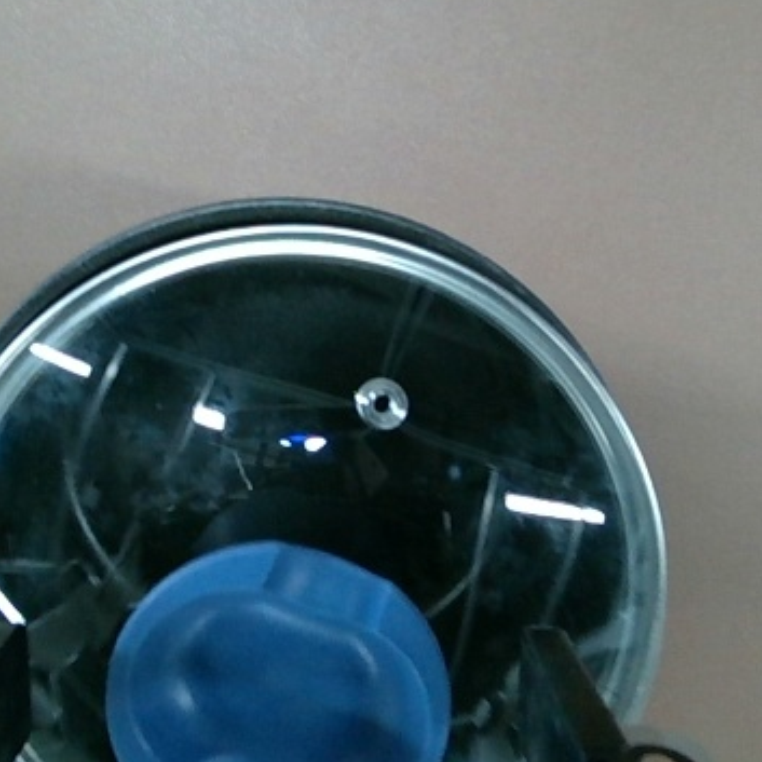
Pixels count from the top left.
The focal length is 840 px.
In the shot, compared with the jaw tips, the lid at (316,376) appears higher.
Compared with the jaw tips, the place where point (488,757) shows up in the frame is lower.
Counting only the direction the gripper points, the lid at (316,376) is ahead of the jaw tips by 21mm.
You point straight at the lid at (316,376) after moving 7mm to the right and 50mm up.
